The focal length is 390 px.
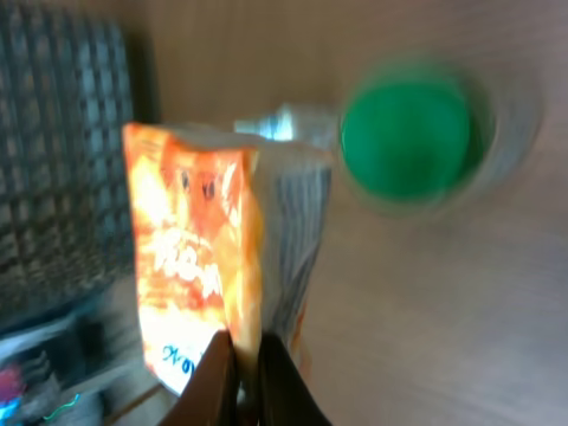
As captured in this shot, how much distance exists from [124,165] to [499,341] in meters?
0.453

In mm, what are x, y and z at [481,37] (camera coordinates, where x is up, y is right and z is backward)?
(104, 115, -235)

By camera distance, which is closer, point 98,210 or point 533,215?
point 533,215

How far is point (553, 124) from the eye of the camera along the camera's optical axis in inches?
8.58

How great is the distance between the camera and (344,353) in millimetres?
342

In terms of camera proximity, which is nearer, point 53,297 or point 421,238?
point 421,238

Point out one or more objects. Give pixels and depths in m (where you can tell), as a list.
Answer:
- wooden table (469, 309): 0.263 m
- orange snack packet (193, 256): 0.093 m
- green-lidded jar (406, 134): 0.183 m
- dark mesh basket (18, 154)

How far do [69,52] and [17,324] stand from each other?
325mm

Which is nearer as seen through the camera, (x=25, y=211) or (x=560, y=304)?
(x=560, y=304)

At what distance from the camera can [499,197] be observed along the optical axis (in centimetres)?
24.1

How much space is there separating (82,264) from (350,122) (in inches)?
16.21

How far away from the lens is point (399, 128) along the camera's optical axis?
0.185m

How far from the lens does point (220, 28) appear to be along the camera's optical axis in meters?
0.394

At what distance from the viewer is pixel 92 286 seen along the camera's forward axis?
19.17 inches

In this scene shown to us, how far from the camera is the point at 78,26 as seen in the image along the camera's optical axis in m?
0.439

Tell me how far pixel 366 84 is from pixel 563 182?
0.140 metres

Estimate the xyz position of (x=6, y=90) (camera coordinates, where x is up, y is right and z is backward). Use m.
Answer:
(0.130, -0.295, -0.381)

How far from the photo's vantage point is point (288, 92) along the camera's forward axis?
34.3cm
